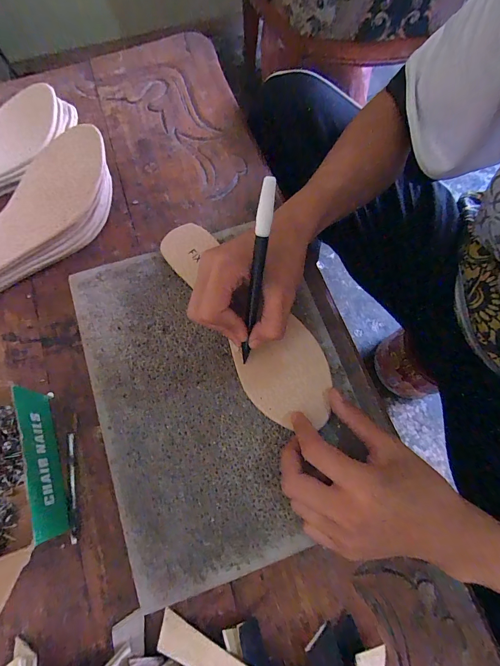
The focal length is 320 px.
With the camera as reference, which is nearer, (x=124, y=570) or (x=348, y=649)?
(x=348, y=649)

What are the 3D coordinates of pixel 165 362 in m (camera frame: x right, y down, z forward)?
(-0.078, 0.027, 0.294)

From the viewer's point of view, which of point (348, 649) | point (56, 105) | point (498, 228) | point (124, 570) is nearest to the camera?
point (348, 649)

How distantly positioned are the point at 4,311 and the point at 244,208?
0.898 feet

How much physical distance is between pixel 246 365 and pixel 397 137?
0.28 metres

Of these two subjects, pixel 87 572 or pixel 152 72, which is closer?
pixel 87 572

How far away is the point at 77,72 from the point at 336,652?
68.8 cm

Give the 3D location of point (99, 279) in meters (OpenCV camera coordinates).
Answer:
(-0.150, -0.053, 0.320)

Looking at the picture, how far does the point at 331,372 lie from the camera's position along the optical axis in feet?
0.95

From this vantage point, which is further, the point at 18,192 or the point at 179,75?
the point at 179,75

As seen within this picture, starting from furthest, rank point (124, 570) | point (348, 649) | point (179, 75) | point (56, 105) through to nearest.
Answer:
point (179, 75)
point (56, 105)
point (124, 570)
point (348, 649)

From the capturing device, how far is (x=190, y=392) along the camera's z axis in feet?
0.94

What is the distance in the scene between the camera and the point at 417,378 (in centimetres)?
59.2

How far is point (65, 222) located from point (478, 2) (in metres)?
0.39

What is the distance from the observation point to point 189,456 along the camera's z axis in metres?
0.27

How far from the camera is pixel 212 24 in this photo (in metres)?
1.42

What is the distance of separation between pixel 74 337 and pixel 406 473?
312mm

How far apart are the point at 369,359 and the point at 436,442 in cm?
21.6

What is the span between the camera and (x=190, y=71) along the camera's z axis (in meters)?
0.44

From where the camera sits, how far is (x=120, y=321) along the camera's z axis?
1.006 feet

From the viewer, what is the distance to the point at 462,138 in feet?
0.94

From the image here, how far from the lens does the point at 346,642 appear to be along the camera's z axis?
0.766 ft

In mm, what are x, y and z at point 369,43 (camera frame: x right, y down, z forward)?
(230, -556, 616)
